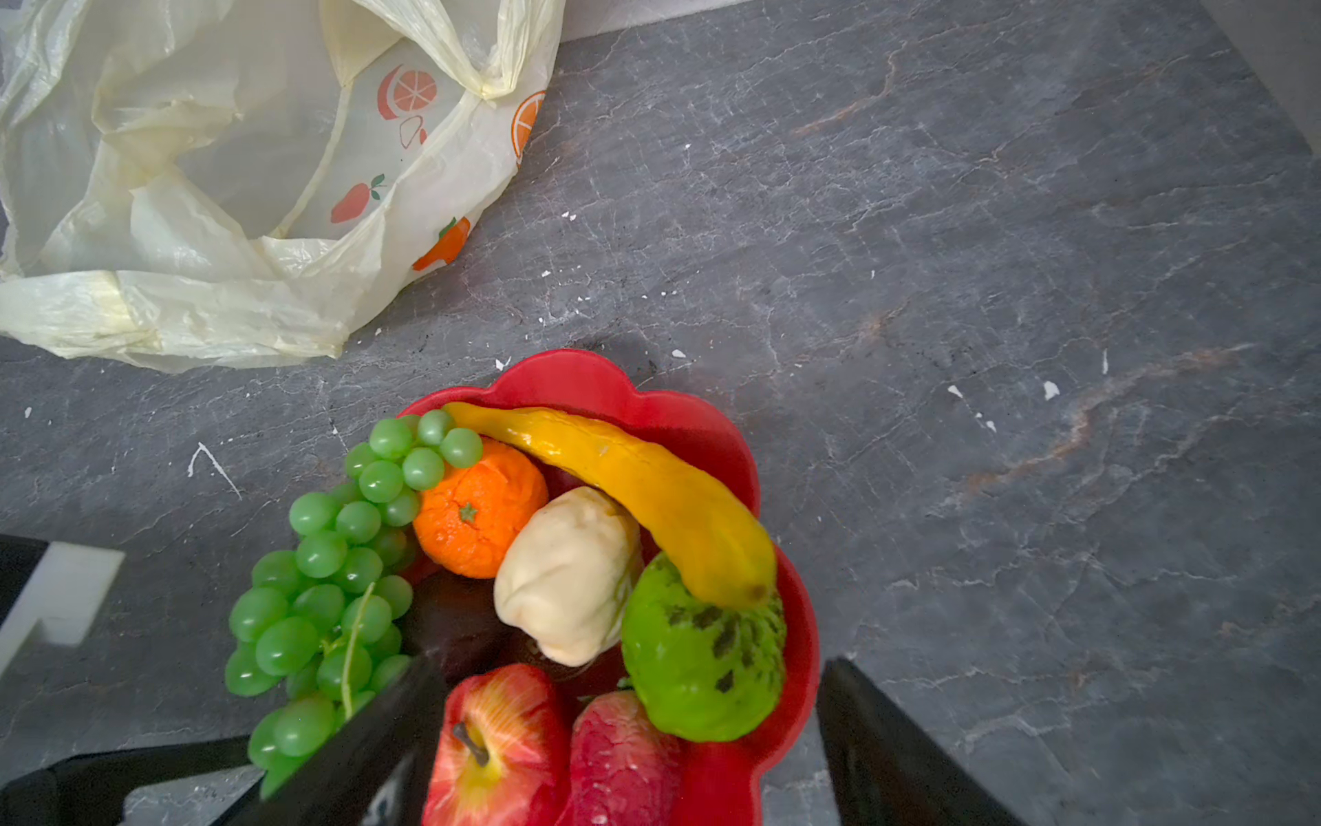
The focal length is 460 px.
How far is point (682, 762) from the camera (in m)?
0.171
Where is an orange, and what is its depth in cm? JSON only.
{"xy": [484, 500], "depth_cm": 22.4}
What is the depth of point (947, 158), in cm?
32.5
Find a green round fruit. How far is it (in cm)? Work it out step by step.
Pixel: (704, 655)
Edges: (622, 628), (783, 684)
Span in the image = sqrt((783 - 622)**2 + (684 - 628)**2) = 170 px
Actual span ~ 5.7 cm
Distance = focal length * actual span / span in the image = 460 * 5.7 / 170 = 15.4 cm
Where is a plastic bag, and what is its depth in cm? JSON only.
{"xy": [241, 262], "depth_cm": 28.0}
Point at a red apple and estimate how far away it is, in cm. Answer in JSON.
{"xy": [502, 755], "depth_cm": 17.1}
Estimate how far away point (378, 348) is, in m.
0.356
